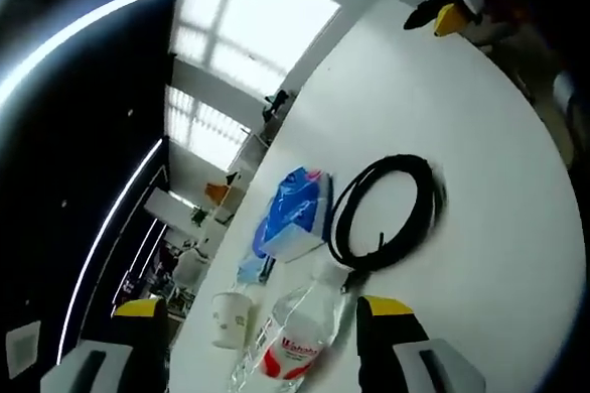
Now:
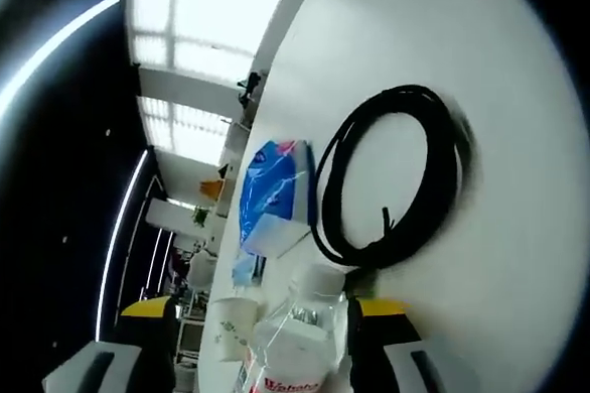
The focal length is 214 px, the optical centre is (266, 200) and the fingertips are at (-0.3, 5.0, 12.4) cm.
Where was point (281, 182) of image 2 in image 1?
[306, 203]
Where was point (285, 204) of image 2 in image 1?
[308, 219]
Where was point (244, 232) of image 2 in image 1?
[266, 235]
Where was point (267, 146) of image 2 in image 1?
[298, 171]
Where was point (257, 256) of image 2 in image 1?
[268, 258]
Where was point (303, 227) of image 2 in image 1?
[317, 239]
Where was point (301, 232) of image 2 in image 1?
[314, 243]
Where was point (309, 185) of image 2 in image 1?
[327, 209]
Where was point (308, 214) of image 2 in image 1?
[323, 230]
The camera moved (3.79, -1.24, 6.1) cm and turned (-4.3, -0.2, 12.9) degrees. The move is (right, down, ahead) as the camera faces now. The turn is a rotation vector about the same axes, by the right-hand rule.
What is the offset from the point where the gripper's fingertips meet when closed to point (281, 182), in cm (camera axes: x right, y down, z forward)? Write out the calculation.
In image 1: (306, 203)
Lens distortion: small
Without the rotation = (306, 203) rotated by (4.3, 0.2, -12.9) degrees = (305, 178)
Shift in x = 305 - 281 = 24 px
Pixels from centre = 305 - 266 = 39 px
Depth = (focal length × move right - pixels from centre × move ahead) / shift = (214 × 3.79 - 39 × 6.1) / 24 = (811.06 - 237.9) / 24 = 573.16 / 24 = 23.9 cm
Right of the camera = (x - centre x) × depth / focal length = (281 - 266) × 23.9 / 214 = 1.7 cm
Down from the camera = (y - centre y) × depth / focal length = (182 - 200) × 23.9 / 214 = -2.0 cm
From the fingertips = (right, down, depth) - fingertips = (1.7, -2.0, 23.9) - (-0.3, 5.0, 12.4) = (2.0, -7.0, 11.5) cm
Would closing now pinch that exact spot? no
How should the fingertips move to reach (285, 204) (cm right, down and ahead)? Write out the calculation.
In image 1: (308, 219)
Lens distortion: small
Without the rotation = (308, 219) rotated by (4.3, 0.2, -12.9) degrees = (310, 193)
Shift in x = 310 - 285 = 25 px
Pixels from centre = 310 - 266 = 44 px
Depth = (focal length × move right - pixels from centre × move ahead) / shift = (214 × 3.79 - 44 × 6.1) / 25 = (811.06 - 268.4) / 25 = 542.66 / 25 = 21.7 cm
Right of the camera = (x - centre x) × depth / focal length = (285 - 266) × 21.7 / 214 = 1.9 cm
Down from the camera = (y - centre y) × depth / focal length = (204 - 200) × 21.7 / 214 = 0.4 cm
From the fingertips = (right, down, depth) - fingertips = (1.9, 0.4, 21.7) - (-0.3, 5.0, 12.4) = (2.2, -4.6, 9.3) cm
Would closing now pinch that exact spot? no
